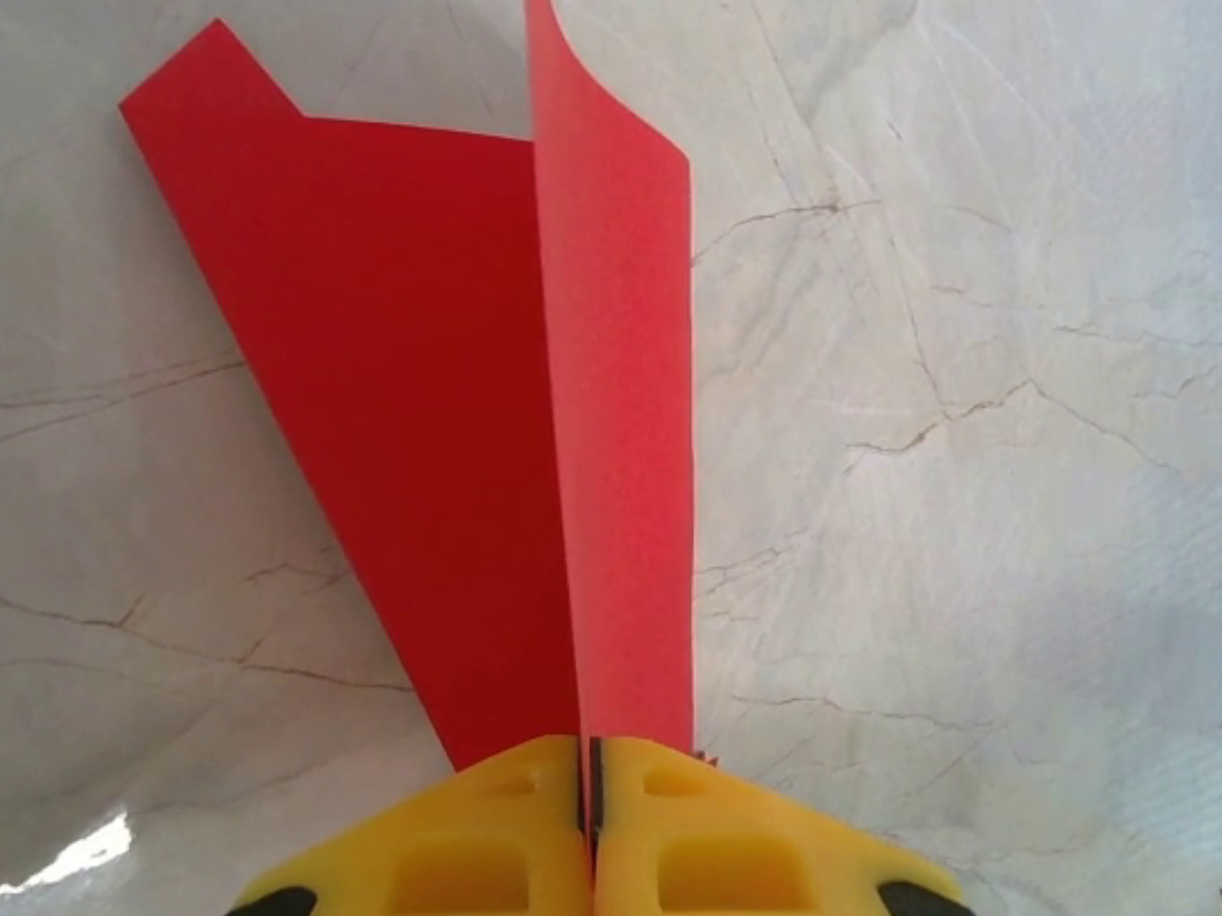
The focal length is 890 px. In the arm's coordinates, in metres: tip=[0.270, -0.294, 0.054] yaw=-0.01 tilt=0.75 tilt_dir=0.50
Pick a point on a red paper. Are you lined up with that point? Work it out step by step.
Red paper: pixel (443, 406)
Spot straight below the gripper: (434, 694)
Gap right in the image ~ 0.000 m
Gap up in the image ~ 0.039 m
Image right, in the arm's axes = (cos(yaw), sin(yaw)) = (cos(-0.01), sin(-0.01)) = (1.000, -0.010)
Image up, in the arm's axes = (-sin(yaw), cos(yaw)) = (0.010, 1.000)
Move = gap right * image right + gap up * image up = 0.000 * (1.000, -0.010) + 0.039 * (0.010, 1.000) = (0.000, 0.039) m
New position = tip + move = (0.270, -0.294) + (0.000, 0.039) = (0.270, -0.255) m
Length of the move = sqrt(0.000**2 + 0.039**2) = 0.039 m
Lined up (within 0.02 m)? 0.039 >= 0.02, so no
